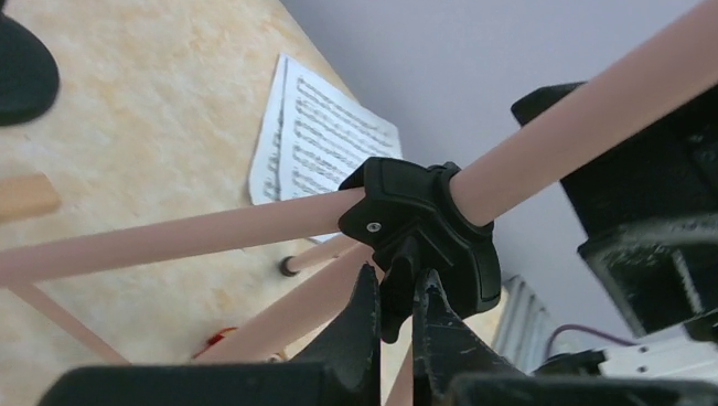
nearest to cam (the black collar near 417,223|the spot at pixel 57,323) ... The black collar near 417,223.
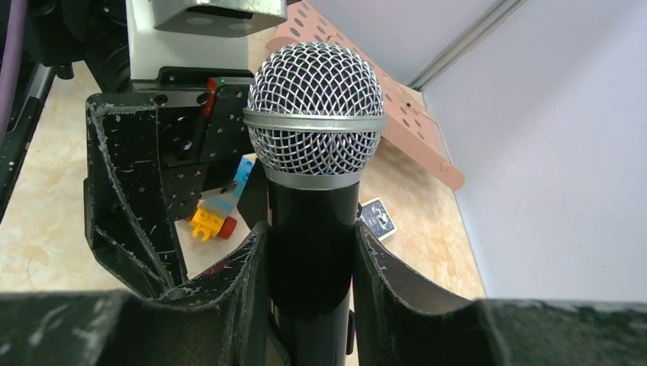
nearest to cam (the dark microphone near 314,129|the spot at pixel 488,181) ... The dark microphone near 314,129.
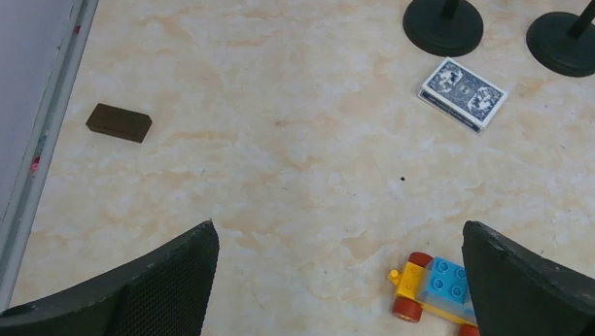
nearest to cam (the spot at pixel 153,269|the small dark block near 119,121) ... The spot at pixel 153,269.
